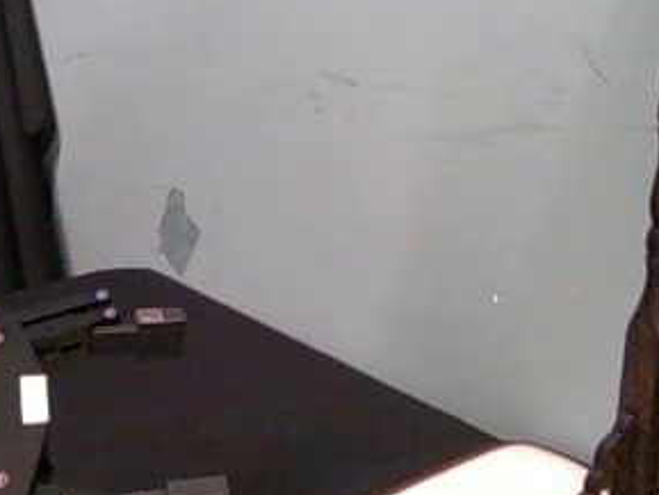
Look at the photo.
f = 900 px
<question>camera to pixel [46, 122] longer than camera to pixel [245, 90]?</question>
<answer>Yes</answer>
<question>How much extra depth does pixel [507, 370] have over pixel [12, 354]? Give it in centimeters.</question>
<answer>Approx. 22.1 cm</answer>
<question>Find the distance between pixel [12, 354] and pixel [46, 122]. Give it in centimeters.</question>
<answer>Approx. 65.4 cm</answer>
